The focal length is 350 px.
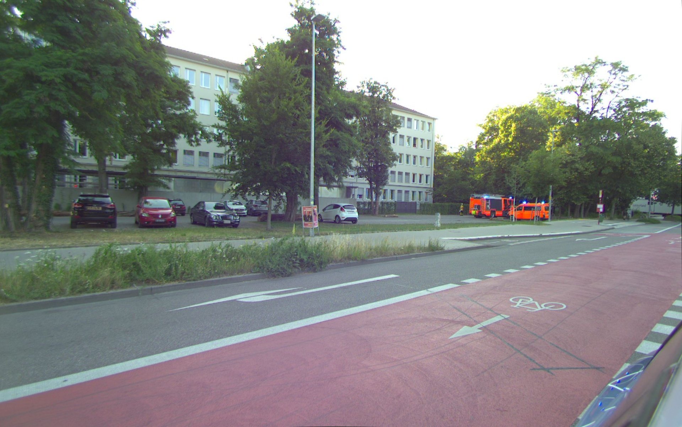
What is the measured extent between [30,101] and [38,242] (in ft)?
13.0

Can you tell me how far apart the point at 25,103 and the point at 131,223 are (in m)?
10.5

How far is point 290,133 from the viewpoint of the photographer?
636 inches

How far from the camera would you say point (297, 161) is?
17720 mm

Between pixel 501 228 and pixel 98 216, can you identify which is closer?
pixel 98 216

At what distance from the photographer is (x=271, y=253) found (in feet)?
27.0

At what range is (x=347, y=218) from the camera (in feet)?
83.0

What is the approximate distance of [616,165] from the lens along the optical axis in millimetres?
47216

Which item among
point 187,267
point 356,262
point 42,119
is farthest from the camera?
point 42,119

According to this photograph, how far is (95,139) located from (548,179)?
3137 centimetres

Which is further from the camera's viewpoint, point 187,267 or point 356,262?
point 356,262

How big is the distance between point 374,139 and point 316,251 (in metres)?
34.8

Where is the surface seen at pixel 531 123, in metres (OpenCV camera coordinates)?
(30.73, -13.05, 55.66)

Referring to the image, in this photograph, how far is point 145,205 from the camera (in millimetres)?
18570

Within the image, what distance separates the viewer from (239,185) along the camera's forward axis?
16.6m

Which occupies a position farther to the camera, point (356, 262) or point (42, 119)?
point (42, 119)

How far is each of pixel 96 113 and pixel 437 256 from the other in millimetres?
12911

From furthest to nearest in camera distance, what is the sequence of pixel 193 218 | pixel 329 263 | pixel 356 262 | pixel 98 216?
pixel 193 218
pixel 98 216
pixel 356 262
pixel 329 263

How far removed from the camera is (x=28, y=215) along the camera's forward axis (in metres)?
13.2

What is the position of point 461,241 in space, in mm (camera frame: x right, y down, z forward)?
(5212, 1299, 14699)

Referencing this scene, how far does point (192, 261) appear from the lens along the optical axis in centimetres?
727

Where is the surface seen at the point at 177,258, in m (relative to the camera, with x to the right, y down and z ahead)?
(-3.23, 0.95, 7.17)

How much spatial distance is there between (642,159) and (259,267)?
54222 mm
